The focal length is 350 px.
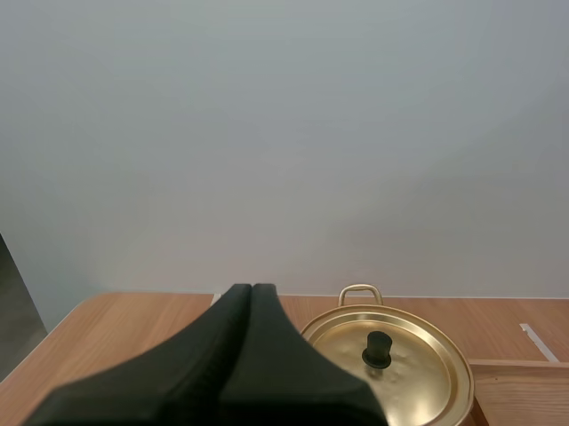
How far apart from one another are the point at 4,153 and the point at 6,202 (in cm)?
8.0

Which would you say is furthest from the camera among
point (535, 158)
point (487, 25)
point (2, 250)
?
point (2, 250)

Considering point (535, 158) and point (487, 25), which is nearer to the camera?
point (487, 25)

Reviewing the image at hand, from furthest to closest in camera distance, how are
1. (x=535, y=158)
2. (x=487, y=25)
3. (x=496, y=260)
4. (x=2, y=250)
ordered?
(x=2, y=250)
(x=496, y=260)
(x=535, y=158)
(x=487, y=25)

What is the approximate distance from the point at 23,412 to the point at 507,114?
2.122ft

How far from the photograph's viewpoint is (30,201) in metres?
0.51

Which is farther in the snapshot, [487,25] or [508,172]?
[508,172]

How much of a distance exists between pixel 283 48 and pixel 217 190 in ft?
0.67

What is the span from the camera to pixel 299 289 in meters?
0.55

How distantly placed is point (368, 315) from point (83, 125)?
440mm

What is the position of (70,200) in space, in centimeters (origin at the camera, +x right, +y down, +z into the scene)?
(-32.6, -1.8, 50.7)

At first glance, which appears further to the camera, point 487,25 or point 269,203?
point 269,203

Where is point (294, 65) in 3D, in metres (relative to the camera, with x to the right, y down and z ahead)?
(0.004, -0.173, 0.405)

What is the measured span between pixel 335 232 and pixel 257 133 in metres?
0.18

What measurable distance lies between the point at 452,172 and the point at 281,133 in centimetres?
23.0

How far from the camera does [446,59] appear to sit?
1.286ft

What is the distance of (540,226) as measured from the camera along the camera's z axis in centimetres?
48.0

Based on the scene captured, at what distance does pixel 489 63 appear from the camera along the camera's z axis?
39.1cm

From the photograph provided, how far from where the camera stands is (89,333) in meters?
0.48

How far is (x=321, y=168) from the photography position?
1.509 ft

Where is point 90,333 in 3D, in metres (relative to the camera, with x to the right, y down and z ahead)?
(-0.283, 0.171, 0.482)

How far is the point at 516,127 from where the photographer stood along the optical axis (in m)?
0.42

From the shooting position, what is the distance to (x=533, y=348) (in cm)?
44.0
